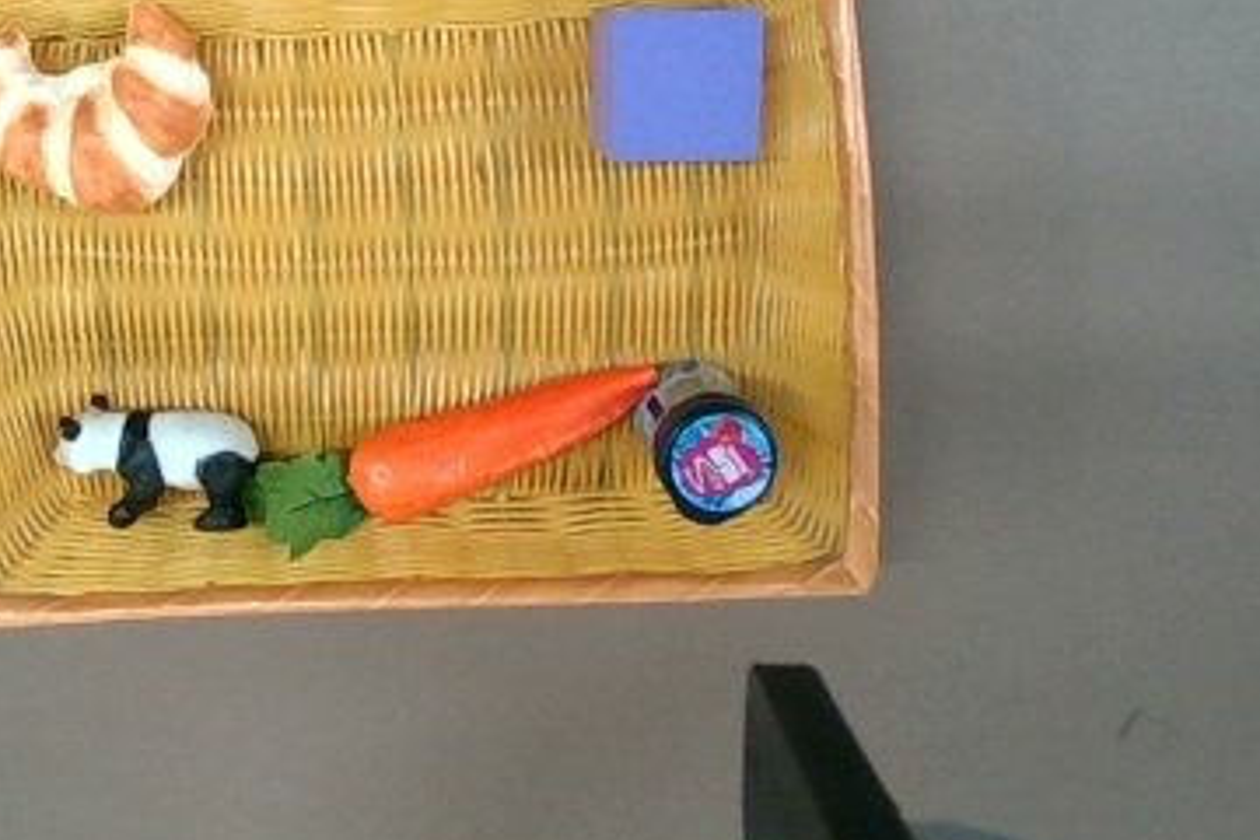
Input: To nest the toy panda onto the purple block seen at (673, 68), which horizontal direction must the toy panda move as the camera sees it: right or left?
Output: right
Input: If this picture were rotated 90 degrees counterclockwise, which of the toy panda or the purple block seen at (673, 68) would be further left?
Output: the purple block
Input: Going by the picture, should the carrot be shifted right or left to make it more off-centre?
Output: left
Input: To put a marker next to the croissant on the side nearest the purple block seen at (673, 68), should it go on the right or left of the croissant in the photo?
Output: right
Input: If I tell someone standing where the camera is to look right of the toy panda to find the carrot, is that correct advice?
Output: yes
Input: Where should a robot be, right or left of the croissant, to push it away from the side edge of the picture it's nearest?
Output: left
